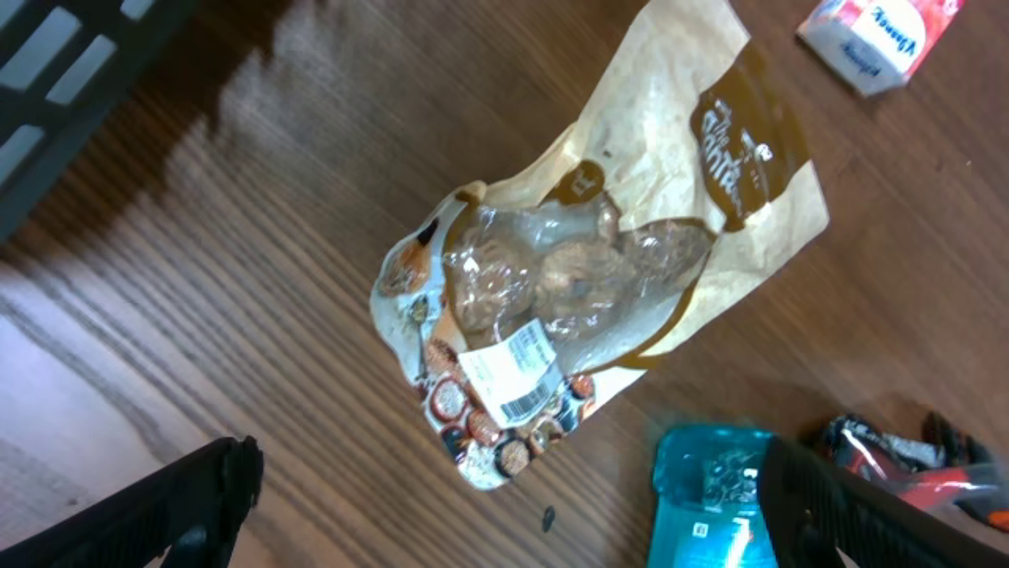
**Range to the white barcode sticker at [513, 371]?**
about 22.1 cm

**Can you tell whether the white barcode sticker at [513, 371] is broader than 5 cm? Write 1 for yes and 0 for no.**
0

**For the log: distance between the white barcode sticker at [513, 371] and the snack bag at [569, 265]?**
about 5.1 cm

